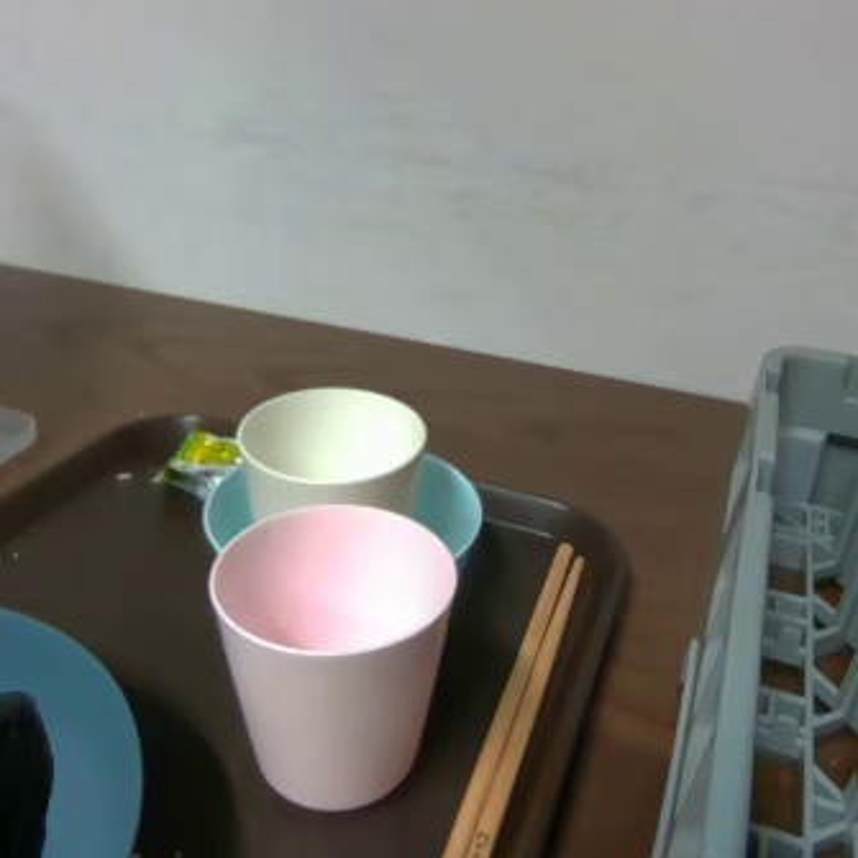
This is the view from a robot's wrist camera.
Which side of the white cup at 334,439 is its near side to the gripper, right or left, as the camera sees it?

right

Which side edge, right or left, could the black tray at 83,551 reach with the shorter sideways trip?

left

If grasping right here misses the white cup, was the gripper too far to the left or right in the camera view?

right

